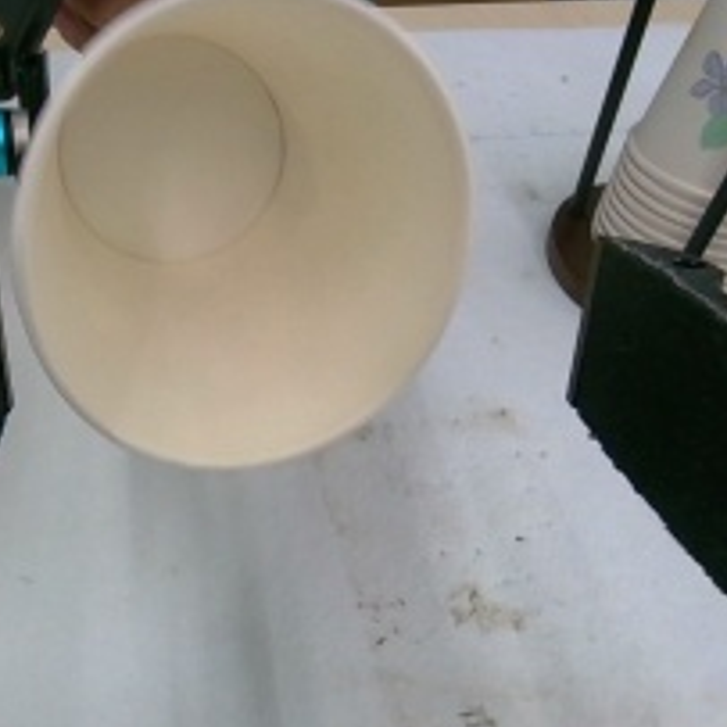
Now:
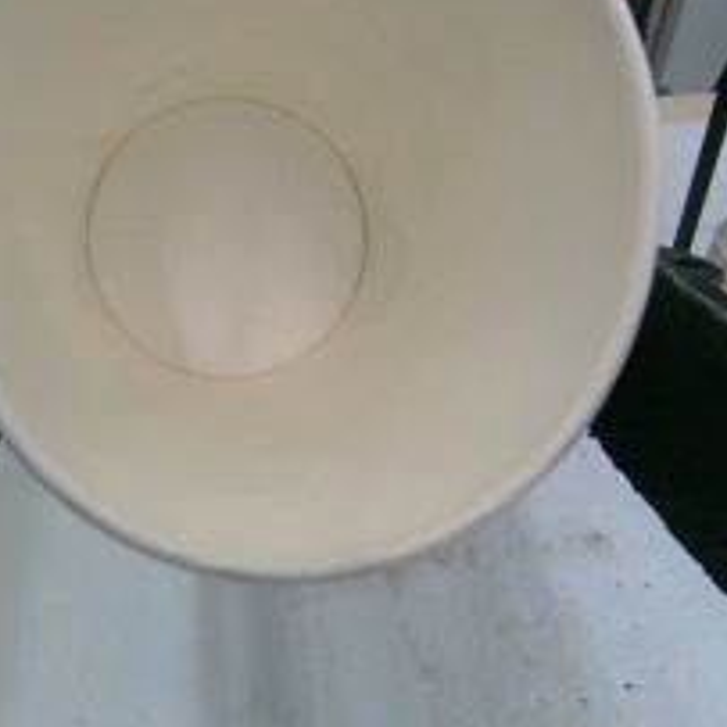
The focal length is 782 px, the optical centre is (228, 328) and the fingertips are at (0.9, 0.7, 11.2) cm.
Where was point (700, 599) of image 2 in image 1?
[587, 466]
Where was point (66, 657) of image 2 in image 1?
[11, 521]
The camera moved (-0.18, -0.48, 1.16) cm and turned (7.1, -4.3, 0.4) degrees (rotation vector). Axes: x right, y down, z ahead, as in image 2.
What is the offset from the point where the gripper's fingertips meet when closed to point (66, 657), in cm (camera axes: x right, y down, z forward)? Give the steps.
Match in image 1: (11, 521)
Lens distortion: small
Corrected for the turn = (11, 521) rotated by (-7.1, 4.3, -0.4) degrees = (68, 624)
Disparity in y = 624 − 657 = -33 px
Pixels from centre = 624 − 328 = 296 px
Depth = (focal length × move down − pixels from centre × move ahead) ÷ disparity = (782 × (-0.48) − 296 × 1.16) ÷ (-33) = (-375.36 − 343.36) ÷ (-33) = -718.72 ÷ (-33) = 21.8 cm
Right of the camera = (x − centre x) × depth ÷ focal length = (66 − 228) × 21.8 ÷ 782 = -4.5 cm
Down from the camera = (y − centre y) × depth ÷ focal length = (657 − 328) × 21.8 ÷ 782 = 9.2 cm
Offset = (right, down, depth) − fingertips = (-4.5, 9.2, 21.8) − (0.9, 0.7, 11.2) = (-5.4, 8.5, 10.6) cm
Between the fingers? no
